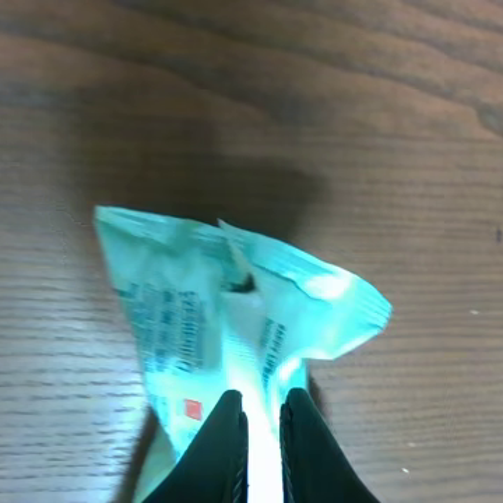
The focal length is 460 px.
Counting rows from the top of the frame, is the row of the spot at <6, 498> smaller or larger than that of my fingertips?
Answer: larger
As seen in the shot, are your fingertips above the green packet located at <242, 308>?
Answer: no
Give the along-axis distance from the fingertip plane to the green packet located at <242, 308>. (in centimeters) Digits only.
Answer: 3.2
